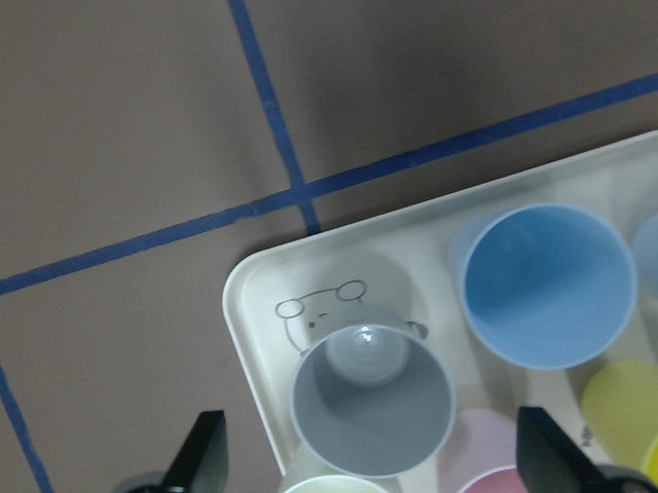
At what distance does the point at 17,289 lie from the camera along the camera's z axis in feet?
0.930

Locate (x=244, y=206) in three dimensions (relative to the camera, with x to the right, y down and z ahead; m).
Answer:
(-0.050, -0.024, 0.272)

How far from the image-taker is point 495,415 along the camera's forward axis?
270mm

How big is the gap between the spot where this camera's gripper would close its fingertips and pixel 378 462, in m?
0.078

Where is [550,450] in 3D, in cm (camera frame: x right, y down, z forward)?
(5.6, 5.2, 12.2)

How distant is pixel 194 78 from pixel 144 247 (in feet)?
0.328

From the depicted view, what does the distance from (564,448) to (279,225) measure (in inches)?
7.41

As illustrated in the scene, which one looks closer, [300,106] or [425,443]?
[425,443]

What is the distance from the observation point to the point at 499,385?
0.277 metres

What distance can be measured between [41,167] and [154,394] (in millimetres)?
149

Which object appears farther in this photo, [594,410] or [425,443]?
[594,410]

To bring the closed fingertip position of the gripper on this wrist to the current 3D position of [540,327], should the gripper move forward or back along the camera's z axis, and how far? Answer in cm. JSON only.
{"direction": "forward", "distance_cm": 6.9}

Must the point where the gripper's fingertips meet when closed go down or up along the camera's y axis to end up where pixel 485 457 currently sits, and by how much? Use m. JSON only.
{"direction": "down", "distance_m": 0.042}

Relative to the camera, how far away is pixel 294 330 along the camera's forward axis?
27.8 centimetres

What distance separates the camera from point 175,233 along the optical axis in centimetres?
27.6

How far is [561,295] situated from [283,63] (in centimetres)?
18.9

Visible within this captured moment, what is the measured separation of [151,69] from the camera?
0.265 meters

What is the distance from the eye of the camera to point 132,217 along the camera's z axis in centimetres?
27.5

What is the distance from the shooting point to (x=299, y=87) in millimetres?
263

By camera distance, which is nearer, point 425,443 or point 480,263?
point 425,443

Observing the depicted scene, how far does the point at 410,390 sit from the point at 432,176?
0.390ft

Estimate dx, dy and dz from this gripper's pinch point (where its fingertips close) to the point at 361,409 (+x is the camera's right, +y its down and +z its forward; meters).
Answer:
(0.004, 0.031, 0.102)

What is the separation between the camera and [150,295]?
0.920 ft

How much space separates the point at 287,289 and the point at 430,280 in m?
0.082

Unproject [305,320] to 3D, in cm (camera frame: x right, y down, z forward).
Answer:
(-1.5, 4.2, 27.7)
